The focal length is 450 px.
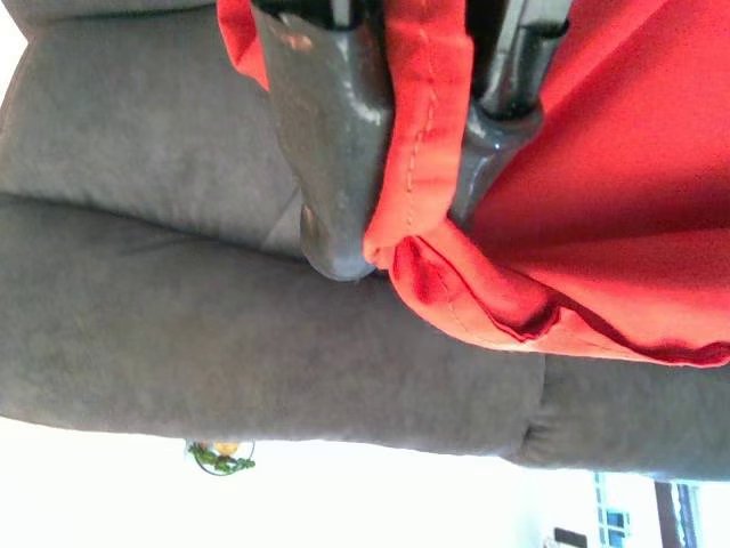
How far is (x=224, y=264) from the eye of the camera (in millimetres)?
473

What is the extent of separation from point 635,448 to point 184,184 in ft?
2.364

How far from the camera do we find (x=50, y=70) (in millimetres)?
428

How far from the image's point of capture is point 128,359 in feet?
1.397

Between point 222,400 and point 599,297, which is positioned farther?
point 222,400

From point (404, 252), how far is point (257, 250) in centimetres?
45.4

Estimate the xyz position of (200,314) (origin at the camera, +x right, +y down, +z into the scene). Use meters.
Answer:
(-0.169, 0.041, 0.449)

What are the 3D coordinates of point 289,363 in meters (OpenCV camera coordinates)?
(-0.085, 0.095, 0.476)

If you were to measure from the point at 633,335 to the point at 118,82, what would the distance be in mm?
493

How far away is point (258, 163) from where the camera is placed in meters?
0.479

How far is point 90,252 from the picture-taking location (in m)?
0.428

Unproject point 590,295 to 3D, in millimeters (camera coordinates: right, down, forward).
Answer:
(41, 4, 83)

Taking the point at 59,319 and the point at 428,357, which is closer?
the point at 59,319

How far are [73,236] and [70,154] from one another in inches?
3.13

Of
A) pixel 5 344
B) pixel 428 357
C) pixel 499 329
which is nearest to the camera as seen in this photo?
pixel 499 329

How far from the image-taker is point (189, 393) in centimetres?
44.7

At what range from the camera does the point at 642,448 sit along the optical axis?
678mm

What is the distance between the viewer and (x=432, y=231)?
2.50 inches

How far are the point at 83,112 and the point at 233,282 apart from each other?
0.704ft

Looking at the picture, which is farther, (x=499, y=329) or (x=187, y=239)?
(x=187, y=239)

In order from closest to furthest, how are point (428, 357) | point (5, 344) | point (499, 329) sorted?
point (499, 329) → point (5, 344) → point (428, 357)

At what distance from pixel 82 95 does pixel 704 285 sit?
0.509 meters

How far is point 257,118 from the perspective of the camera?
1.542ft
